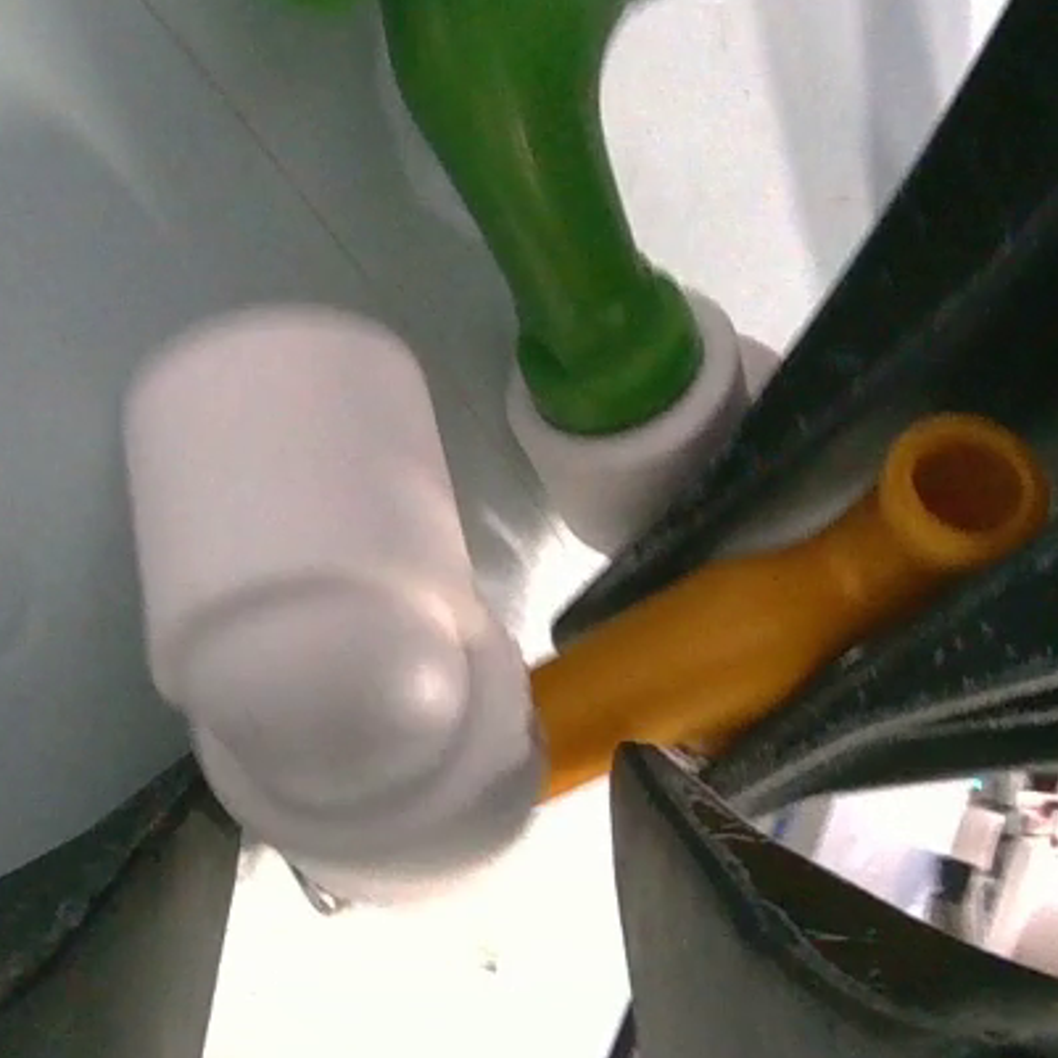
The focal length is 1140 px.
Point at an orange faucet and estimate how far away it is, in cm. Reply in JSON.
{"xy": [684, 668], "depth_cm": 15.5}
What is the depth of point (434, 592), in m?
0.109
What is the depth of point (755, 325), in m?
0.273
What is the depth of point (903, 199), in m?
0.140
